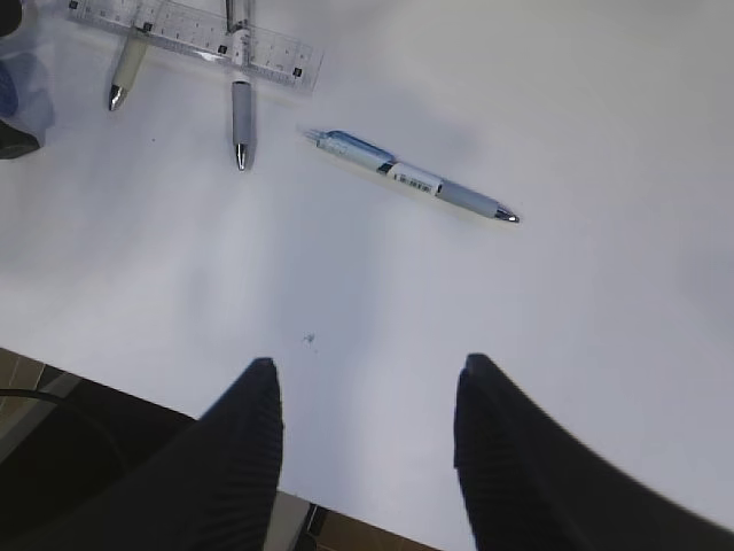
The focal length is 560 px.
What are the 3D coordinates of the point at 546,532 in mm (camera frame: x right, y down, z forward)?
(21, 33, 67)

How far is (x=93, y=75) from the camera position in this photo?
14.62 inches

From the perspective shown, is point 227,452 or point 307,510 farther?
point 307,510

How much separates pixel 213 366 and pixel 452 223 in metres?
0.180

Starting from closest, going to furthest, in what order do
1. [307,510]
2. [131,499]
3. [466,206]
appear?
1. [131,499]
2. [466,206]
3. [307,510]

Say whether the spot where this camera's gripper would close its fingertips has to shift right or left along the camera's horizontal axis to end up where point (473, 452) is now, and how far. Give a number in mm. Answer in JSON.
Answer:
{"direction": "right", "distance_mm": 20}

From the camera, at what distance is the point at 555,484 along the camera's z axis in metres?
0.072

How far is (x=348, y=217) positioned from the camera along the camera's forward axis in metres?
0.366

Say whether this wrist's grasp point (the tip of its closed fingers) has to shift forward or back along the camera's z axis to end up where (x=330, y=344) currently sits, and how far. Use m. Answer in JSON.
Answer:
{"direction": "forward", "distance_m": 0.242}

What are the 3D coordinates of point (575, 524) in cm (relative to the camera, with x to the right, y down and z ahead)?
(2.3, 3.0, 6.3)

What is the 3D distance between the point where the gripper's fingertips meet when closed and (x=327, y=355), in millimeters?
246

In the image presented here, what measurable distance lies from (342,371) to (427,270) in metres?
0.085

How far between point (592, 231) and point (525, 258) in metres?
0.046

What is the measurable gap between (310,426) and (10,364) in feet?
2.393

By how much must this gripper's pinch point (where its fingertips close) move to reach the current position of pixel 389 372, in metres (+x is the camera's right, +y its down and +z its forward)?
(0.014, 0.051, 0.241)

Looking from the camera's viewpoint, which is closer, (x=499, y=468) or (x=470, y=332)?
(x=499, y=468)

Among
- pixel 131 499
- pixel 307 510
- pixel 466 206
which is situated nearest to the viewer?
pixel 131 499

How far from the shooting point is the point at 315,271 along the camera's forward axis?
36.5 cm

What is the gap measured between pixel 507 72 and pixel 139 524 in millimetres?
357

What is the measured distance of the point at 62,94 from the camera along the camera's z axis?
37.1cm

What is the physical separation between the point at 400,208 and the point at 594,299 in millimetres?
136

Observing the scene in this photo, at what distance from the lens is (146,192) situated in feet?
1.208

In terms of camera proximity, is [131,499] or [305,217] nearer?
[131,499]

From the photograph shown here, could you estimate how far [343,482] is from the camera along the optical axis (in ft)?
1.181

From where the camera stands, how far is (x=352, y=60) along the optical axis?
0.370m

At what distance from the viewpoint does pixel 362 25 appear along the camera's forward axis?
37.0cm

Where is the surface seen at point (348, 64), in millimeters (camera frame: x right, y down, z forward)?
(-14, -124, 370)
